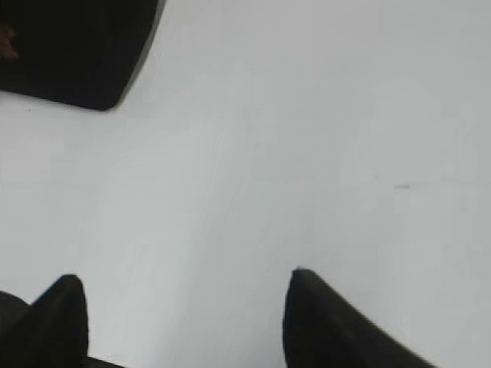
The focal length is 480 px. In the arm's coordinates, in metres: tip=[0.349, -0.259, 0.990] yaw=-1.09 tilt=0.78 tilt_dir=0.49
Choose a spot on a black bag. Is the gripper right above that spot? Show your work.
Black bag: at (72, 52)
Where the gripper would land: (187, 359)
Error right in the image ≈ -0.078 m
Error up in the image ≈ 0.207 m
Image right, in the arm's axes = (cos(yaw), sin(yaw)) = (cos(-1.09), sin(-1.09)) = (0.462, -0.887)
Image up, in the arm's axes = (-sin(yaw), cos(yaw)) = (0.887, 0.462)
Move = error right × image right + error up × image up = -0.078 × (0.462, -0.887) + 0.207 × (0.887, 0.462) = (0.148, 0.165) m
Target = tip + move = (0.349, -0.259) + (0.148, 0.165) = (0.497, -0.094) m
Length of the move = √(0.148² + 0.165²) = 0.222 m
Lined up (within 0.02 m)? 0.222 ≥ 0.02, so no
